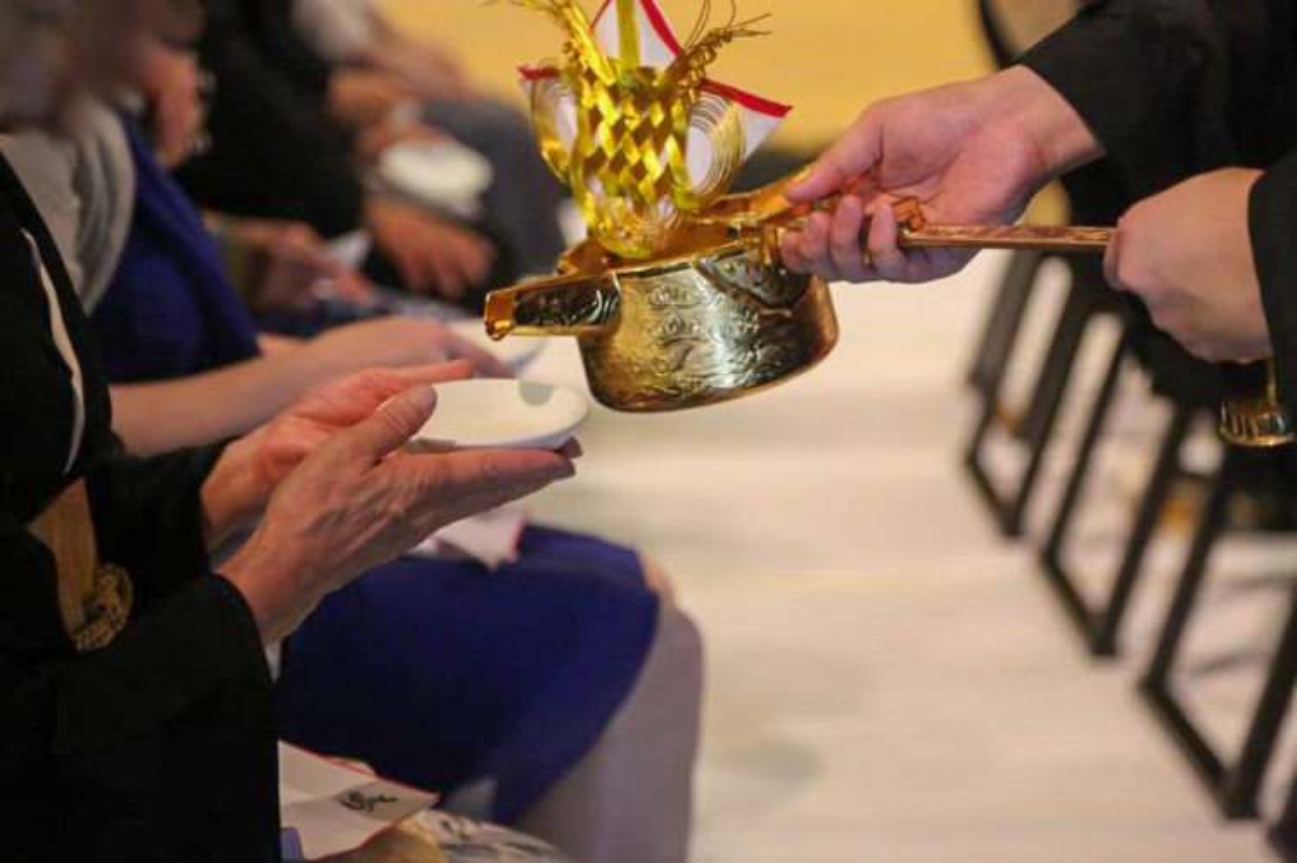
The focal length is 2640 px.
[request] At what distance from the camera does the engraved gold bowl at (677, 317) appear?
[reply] approximately 4.7ft
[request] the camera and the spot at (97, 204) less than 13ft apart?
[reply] yes
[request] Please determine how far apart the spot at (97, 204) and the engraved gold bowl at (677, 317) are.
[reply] approximately 1.7ft
